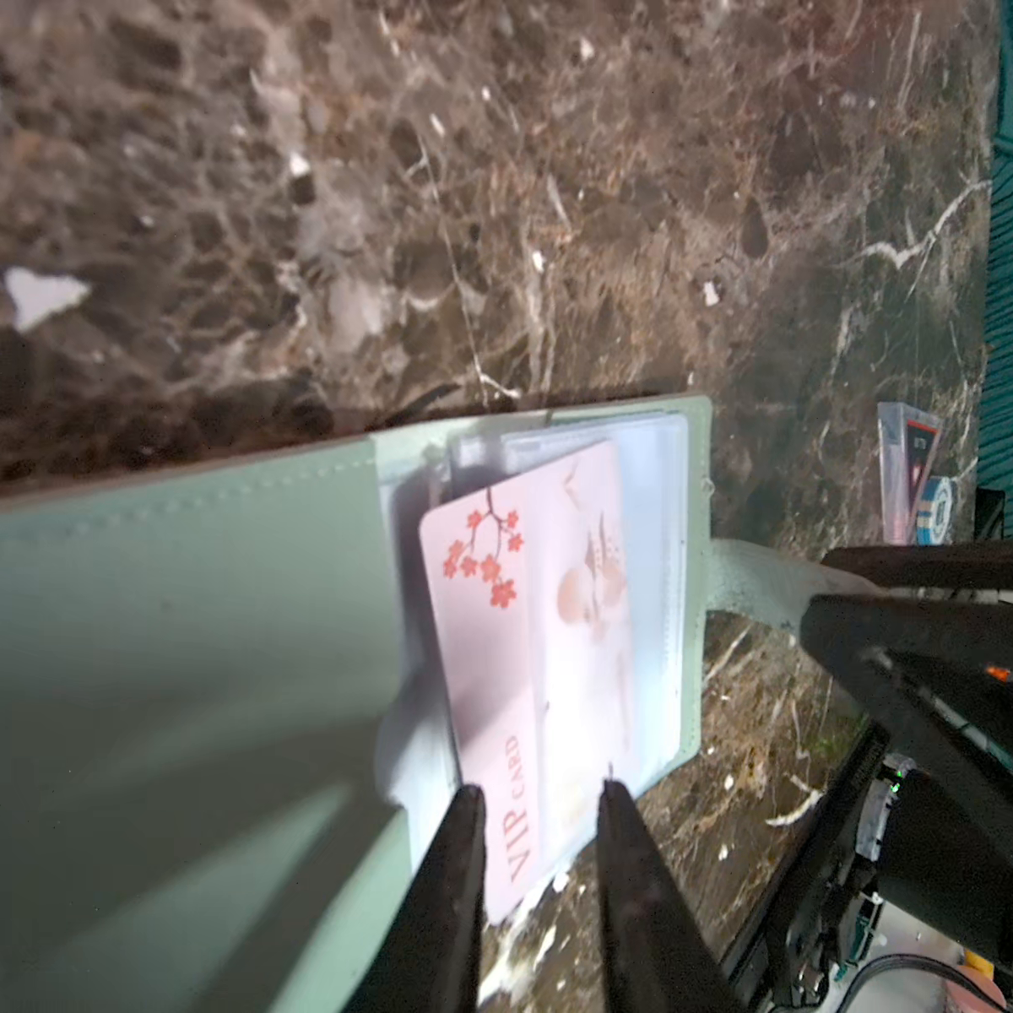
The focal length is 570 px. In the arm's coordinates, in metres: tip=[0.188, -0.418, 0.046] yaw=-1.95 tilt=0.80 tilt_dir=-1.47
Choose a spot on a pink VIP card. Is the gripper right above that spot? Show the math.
Pink VIP card: at (530, 633)
Spot straight below the gripper: (459, 763)
Error right in the image ≈ 0.018 m
Error up in the image ≈ 0.019 m
Image right, in the arm's axes = (cos(yaw), sin(yaw)) = (cos(-1.95), sin(-1.95)) = (-0.370, -0.929)
Image up, in the arm's axes = (-sin(yaw), cos(yaw)) = (0.929, -0.370)
Move = error right × image right + error up × image up = 0.018 × (-0.370, -0.929) + 0.019 × (0.929, -0.370) = (0.011, -0.024) m
New position = tip + move = (0.188, -0.418) + (0.011, -0.024) = (0.199, -0.442) m
Length of the move = √(0.011² + (-0.024)²) = 0.026 m
Lined up (within 0.02 m)? 0.026 ≥ 0.02, so no
